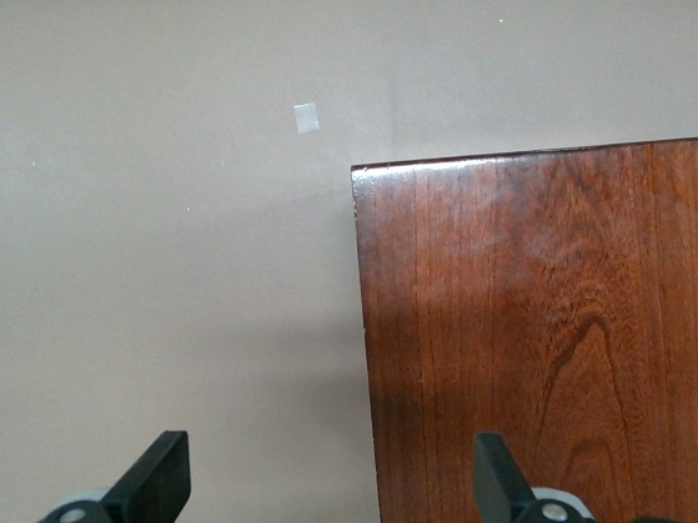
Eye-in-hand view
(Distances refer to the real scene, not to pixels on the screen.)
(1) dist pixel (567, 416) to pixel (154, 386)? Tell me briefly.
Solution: Just about 45.2 cm.
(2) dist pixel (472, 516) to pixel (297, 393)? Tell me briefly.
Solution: Just about 26.5 cm.
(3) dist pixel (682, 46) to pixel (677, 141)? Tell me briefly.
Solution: Just about 27.4 cm.
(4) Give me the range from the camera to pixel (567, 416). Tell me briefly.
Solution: It's about 33.0 cm away.
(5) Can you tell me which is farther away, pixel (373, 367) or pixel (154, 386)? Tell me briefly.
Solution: Looks like pixel (154, 386).
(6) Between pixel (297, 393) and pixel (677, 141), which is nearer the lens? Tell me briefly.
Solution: It looks like pixel (677, 141) is nearer.
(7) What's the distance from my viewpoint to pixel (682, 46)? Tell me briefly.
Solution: Maybe 49.6 cm.
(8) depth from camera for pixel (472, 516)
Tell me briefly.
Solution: The depth is 34.2 cm.
